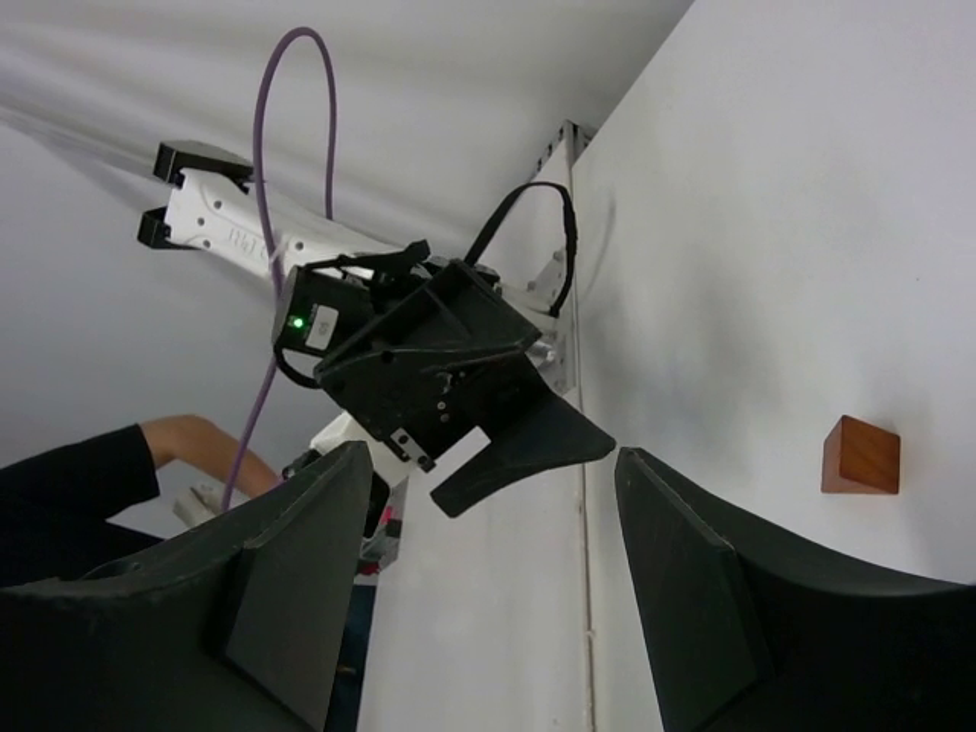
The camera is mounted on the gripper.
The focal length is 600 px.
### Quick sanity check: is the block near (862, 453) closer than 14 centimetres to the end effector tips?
no

